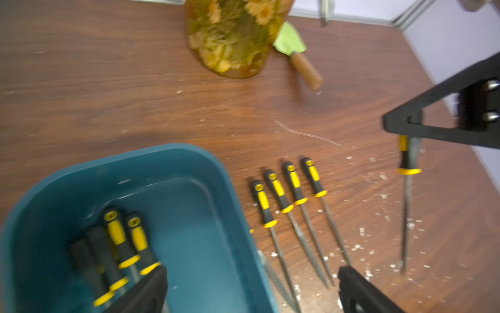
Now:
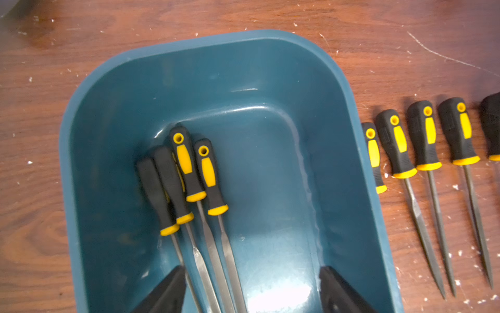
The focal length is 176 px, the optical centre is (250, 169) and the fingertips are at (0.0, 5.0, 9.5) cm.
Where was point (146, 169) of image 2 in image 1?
[79, 248]
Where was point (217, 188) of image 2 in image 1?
[149, 250]
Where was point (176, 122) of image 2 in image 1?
[108, 202]
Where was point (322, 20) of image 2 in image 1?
[220, 116]
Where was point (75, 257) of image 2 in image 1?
out of view
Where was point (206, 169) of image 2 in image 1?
[137, 237]
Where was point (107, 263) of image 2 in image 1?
out of view
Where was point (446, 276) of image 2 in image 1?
[326, 273]
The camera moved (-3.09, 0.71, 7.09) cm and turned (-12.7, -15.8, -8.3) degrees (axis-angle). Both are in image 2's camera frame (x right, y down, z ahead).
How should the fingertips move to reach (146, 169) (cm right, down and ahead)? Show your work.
Same point in image 1: (79, 248)
Lens distortion: small, but non-square pixels can throw off triangulation
Estimated depth ≈ 13.9 cm
Right of the camera = (x − centre x) × depth / focal length = (146 − 250) × 13.9 / 176 = -8.2 cm
Down from the camera = (y − centre y) × depth / focal length = (169 − 169) × 13.9 / 176 = 0.0 cm
Offset = (right, down, depth) − fingertips = (-8.2, 0.0, 13.9) − (0.0, 5.0, 9.5) = (-8.2, -5.0, 4.4) cm
Between the fingers? no
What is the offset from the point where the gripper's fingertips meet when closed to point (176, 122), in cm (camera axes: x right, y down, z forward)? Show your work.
Same point in image 1: (108, 202)
Lens distortion: small, but non-square pixels can throw off triangulation
Estimated depth ≈ 16.2 cm
Right of the camera ≈ -6.8 cm
Down from the camera ≈ -4.0 cm
Offset = (right, down, depth) − fingertips = (-6.8, -4.0, 16.2) − (0.0, 5.0, 9.5) = (-6.8, -9.0, 6.7) cm
Between the fingers? no
